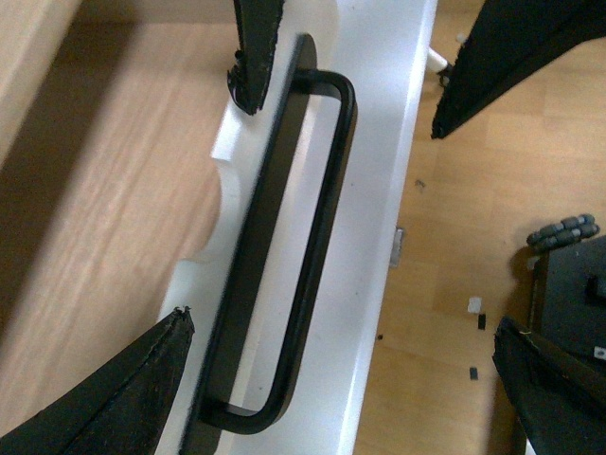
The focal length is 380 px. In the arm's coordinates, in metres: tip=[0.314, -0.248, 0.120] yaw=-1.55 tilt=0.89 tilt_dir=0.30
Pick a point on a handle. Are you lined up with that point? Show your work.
Handle: pixel (312, 237)
Where the gripper would land, going straight down: (416, 355)
Error right in the picture ≈ -0.019 m
Error up in the picture ≈ 0.034 m
Picture right, in the arm's axes = (cos(yaw), sin(yaw)) = (cos(-1.55), sin(-1.55)) = (0.021, -1.000)
Picture up, in the arm's axes = (-sin(yaw), cos(yaw)) = (1.000, 0.021)
Move = error right × picture right + error up × picture up = -0.019 × (0.021, -1.000) + 0.034 × (1.000, 0.021) = (0.034, 0.020) m
Goal = tip + move = (0.314, -0.248) + (0.034, 0.020) = (0.348, -0.228) m
Length of the move = √(0.034² + 0.020²) = 0.039 m
Lined up (within 0.02 m)? 0.039 ≥ 0.02, so no
